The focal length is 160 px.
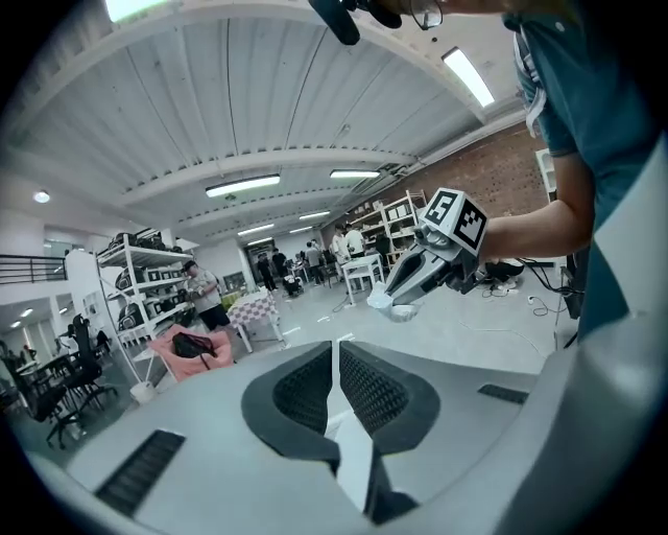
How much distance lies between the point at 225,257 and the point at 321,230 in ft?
15.149

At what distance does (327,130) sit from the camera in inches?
94.58

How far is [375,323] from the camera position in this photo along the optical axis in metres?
2.704

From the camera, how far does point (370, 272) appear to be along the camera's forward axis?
343.8 centimetres

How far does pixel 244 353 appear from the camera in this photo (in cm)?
248.1

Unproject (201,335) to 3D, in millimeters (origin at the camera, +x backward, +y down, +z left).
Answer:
(-1747, 1026, 1921)

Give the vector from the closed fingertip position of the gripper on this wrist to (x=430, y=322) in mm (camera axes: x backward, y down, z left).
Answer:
(-2104, 869, -1497)

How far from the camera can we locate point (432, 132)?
284.7cm

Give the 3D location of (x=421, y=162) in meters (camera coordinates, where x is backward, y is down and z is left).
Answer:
(-3.746, -2.933, -2.443)

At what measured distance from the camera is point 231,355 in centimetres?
173.5

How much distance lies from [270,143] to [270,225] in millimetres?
4080

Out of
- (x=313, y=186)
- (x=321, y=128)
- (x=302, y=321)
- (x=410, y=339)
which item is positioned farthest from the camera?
(x=313, y=186)

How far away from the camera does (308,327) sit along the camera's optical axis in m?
3.201

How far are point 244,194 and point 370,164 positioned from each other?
3.671m

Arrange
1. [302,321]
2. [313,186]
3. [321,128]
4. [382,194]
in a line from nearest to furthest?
[321,128] < [302,321] < [313,186] < [382,194]

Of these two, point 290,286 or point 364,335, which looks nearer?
point 364,335

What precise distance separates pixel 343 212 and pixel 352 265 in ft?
12.743

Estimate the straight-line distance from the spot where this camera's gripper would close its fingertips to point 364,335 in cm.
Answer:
259.7

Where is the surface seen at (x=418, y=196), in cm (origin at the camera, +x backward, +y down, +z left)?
(-439.9, -211.8, -256.6)

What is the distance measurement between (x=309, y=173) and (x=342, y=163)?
3.109 feet

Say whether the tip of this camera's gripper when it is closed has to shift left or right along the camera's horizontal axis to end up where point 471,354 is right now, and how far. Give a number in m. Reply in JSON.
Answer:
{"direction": "right", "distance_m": 1.528}

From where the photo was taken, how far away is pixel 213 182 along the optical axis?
2.663 meters

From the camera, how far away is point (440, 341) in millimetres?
1741

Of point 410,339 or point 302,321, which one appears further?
point 302,321

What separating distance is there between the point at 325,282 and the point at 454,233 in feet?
22.514

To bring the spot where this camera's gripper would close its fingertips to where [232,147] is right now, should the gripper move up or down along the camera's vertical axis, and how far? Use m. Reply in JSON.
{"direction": "up", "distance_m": 2.023}

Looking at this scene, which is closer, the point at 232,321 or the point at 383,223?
the point at 232,321
